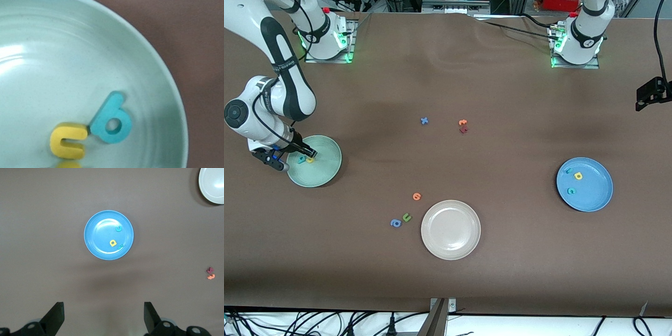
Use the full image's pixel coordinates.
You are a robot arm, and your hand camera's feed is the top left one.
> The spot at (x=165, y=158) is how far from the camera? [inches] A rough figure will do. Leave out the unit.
6
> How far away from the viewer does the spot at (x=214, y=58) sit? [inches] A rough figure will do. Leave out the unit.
7
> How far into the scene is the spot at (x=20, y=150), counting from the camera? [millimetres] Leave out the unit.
163
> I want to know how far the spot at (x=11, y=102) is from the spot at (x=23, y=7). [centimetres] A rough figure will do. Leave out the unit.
6
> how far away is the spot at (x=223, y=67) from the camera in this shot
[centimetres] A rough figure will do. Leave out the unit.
17
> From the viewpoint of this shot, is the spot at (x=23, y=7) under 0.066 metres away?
No
